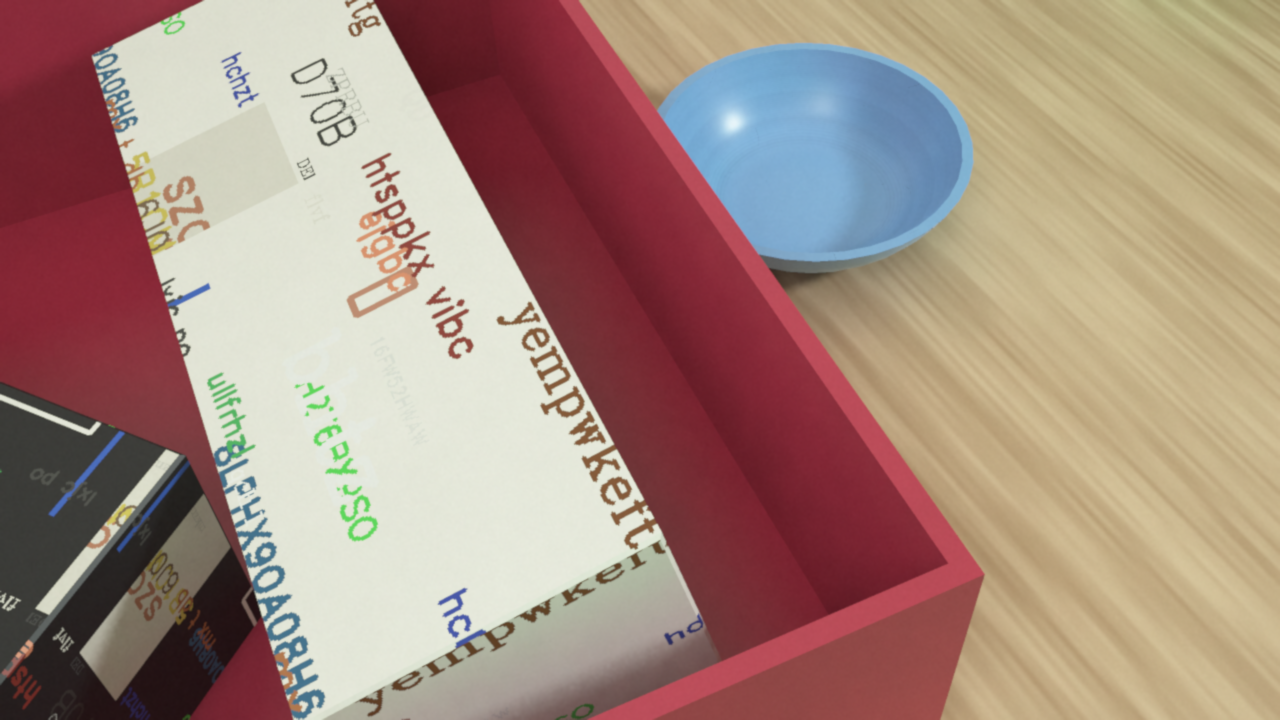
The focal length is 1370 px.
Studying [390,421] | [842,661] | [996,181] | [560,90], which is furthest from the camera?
[996,181]

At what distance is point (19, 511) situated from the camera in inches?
10.40

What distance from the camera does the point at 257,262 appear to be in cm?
29.5

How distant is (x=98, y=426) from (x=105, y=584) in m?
0.034

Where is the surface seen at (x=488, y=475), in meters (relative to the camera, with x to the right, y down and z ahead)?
(-0.028, 0.021, 0.251)

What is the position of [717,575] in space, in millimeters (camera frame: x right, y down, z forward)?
(18, 51, 324)

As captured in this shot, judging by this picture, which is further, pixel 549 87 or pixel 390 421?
pixel 549 87

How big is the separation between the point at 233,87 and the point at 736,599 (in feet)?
0.563

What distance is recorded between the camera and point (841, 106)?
41.6 cm

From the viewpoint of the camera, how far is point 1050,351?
367mm

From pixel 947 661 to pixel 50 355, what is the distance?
255 millimetres

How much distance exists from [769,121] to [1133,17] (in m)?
0.137

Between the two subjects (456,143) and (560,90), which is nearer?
(560,90)

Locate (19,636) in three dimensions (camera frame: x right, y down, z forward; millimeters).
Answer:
(-112, 50, 247)

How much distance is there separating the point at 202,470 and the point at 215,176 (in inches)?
3.14

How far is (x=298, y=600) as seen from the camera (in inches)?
9.65

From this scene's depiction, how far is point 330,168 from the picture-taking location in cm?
30.6

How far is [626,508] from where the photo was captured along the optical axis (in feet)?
0.788

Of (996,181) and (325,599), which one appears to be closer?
(325,599)

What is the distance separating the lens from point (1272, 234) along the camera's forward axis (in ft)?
1.284

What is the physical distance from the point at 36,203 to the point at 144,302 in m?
0.054

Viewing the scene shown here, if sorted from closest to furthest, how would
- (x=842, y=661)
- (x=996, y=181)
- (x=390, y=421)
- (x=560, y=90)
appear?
(x=842, y=661), (x=390, y=421), (x=560, y=90), (x=996, y=181)

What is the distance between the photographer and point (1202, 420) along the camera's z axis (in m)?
0.351
